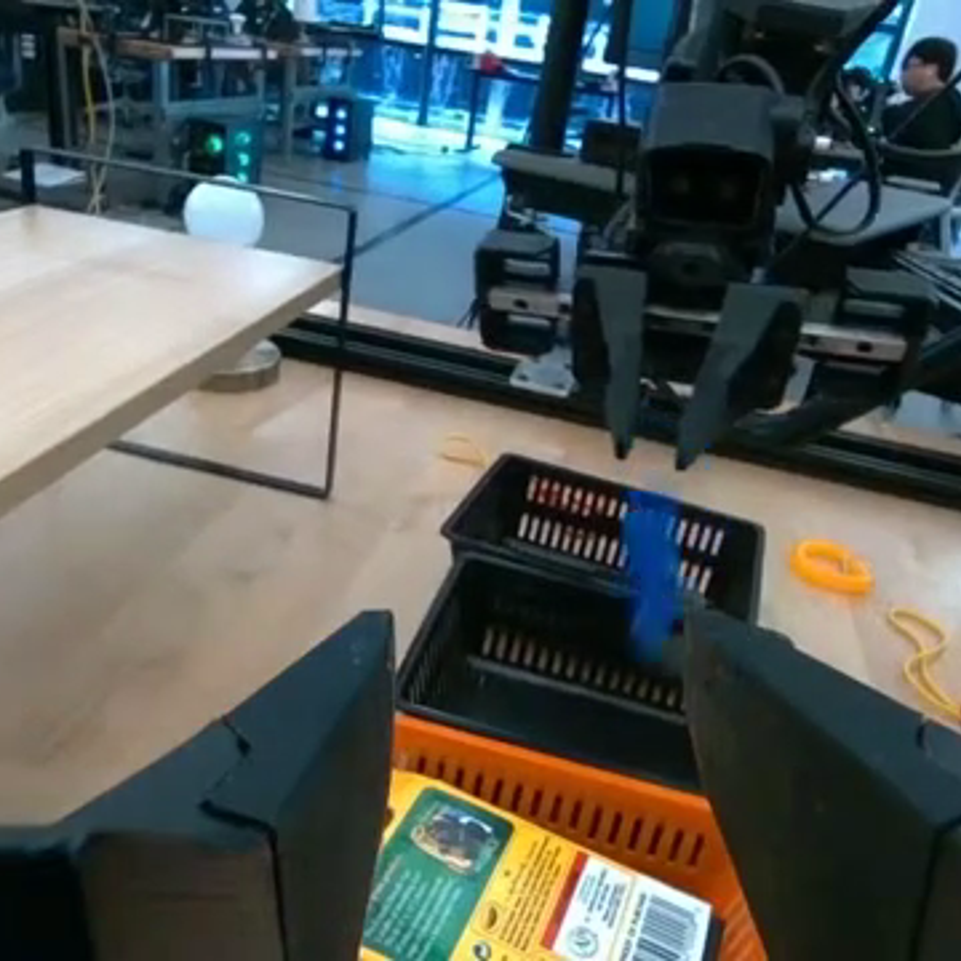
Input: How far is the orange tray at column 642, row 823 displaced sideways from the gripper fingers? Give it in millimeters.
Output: right: 53 mm
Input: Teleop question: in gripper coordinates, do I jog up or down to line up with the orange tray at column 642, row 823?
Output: down
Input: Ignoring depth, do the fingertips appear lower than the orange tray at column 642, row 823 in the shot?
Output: no
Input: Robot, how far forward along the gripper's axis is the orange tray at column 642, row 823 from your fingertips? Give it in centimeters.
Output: approx. 14.1 cm
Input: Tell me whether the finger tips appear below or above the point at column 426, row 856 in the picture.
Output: above
